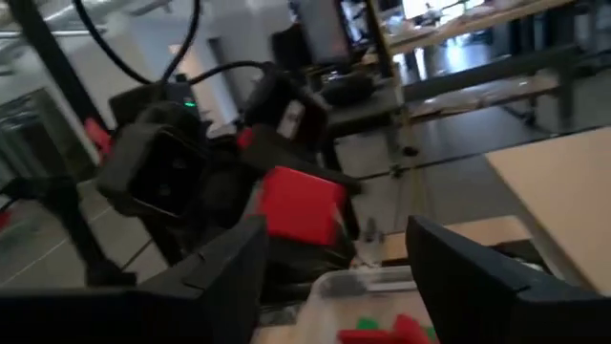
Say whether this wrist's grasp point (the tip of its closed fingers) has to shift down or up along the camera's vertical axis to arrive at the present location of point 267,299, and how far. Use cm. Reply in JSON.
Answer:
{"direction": "down", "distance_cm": 27.4}

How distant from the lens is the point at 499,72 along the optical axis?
6.757 ft

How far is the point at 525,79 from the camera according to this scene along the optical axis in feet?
7.343

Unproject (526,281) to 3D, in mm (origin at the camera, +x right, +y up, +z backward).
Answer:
(43, -21, -60)

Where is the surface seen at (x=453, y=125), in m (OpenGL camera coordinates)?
(1.472, 0.484, -3.122)

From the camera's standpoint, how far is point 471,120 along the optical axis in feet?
10.164

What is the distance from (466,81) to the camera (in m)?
2.124

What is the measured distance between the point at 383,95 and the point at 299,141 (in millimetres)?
812

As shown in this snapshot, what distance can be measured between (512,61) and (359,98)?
5.427ft

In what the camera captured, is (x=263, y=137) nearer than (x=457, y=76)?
Yes

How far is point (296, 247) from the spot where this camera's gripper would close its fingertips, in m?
0.045

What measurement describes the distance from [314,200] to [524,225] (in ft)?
2.274

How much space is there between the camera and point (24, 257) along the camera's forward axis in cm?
309.3

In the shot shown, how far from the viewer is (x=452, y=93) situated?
2385 mm

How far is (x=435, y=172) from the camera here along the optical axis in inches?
95.10

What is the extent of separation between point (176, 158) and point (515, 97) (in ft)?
8.205

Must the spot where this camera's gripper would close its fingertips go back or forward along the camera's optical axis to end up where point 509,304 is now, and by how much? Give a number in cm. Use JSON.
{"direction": "back", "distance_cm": 5.2}

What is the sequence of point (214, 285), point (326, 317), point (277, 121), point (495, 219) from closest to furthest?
point (214, 285), point (277, 121), point (326, 317), point (495, 219)

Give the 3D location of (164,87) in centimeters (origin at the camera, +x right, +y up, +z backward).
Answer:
(-11.7, 7.0, -24.8)

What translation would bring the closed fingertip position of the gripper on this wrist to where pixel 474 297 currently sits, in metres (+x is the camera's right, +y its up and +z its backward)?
(0.026, -0.009, 0.042)

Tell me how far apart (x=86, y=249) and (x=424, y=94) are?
84.32 inches

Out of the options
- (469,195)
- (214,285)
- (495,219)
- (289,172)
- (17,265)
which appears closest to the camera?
(214,285)

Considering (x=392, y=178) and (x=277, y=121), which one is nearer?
(x=277, y=121)

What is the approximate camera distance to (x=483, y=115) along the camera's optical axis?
10.201 feet

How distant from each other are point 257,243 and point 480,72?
95.72 inches

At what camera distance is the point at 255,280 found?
8.9 centimetres

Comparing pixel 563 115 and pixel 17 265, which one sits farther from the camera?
pixel 17 265
